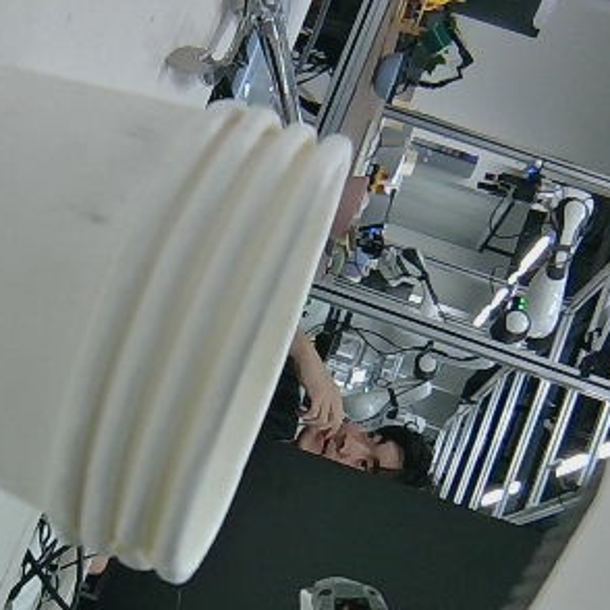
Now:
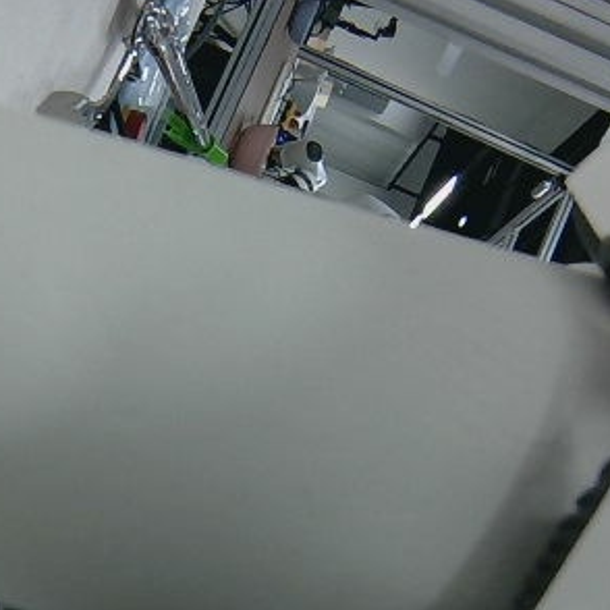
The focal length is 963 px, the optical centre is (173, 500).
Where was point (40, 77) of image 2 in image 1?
[168, 27]
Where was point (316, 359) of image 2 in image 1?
out of view
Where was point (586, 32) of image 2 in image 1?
out of view
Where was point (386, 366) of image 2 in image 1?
out of view
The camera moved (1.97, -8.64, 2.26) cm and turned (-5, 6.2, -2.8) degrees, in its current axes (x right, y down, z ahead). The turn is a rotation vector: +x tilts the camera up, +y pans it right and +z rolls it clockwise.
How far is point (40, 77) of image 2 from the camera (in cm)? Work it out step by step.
Same point in image 1: (168, 27)
Lens distortion: small
Corrected for the turn = (168, 27) rotated by (5, -6.2, 2.8) degrees = (87, -87)
Parallax in y = -87 - 77 = -164 px
Pixels from centre = -87 - 500 = -587 px
Depth = (focal length * move down - pixels from centre * move ahead) / parallax = (963 * (-8.64) - (-587) * 2.26) / (-164) = (-8320.32 - (-1326.62)) / (-164) = -6993.7 / (-164) = 42.6 cm
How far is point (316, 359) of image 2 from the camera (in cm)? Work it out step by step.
Same point in image 1: out of view, so can't triangulate
Depth by eye ≈ 10.6 cm
